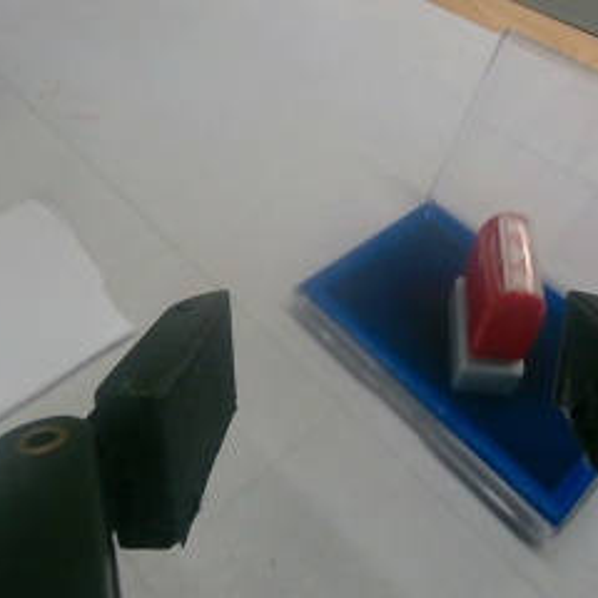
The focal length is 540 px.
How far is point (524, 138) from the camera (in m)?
0.260
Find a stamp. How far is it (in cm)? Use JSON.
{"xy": [499, 305], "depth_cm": 17.8}
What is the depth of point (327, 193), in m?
0.294
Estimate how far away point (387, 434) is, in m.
0.211
